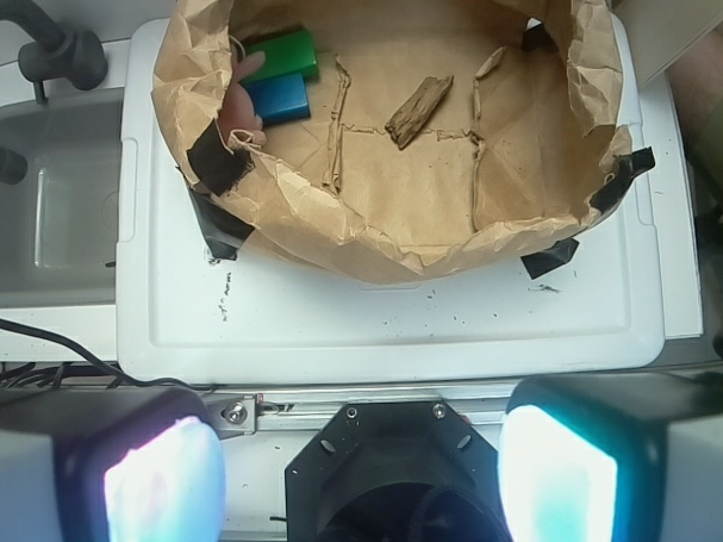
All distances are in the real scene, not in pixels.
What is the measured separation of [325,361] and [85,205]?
10.20 inches

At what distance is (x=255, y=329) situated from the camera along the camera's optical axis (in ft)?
0.926

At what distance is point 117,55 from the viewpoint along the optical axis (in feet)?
1.024

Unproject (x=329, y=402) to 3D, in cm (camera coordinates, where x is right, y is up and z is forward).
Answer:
(-2.3, -9.4, 27.9)

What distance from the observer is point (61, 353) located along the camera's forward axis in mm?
285

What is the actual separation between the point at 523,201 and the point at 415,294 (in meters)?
0.106

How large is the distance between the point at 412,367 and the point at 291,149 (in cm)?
18.5

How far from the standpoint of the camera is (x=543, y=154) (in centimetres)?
29.6

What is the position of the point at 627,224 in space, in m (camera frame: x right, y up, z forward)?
(0.201, 0.035, 0.294)

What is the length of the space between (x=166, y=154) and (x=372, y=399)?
241 millimetres

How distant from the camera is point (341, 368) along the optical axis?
11.01 inches

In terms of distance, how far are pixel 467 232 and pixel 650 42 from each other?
20.6 cm

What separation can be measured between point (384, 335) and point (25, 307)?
11.51 inches

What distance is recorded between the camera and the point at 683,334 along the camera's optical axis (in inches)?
11.32

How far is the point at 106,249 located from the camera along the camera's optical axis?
324 millimetres

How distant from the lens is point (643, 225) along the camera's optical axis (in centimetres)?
29.4

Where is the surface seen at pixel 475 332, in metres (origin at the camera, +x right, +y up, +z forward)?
(0.082, -0.044, 0.284)

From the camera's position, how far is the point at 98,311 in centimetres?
28.9
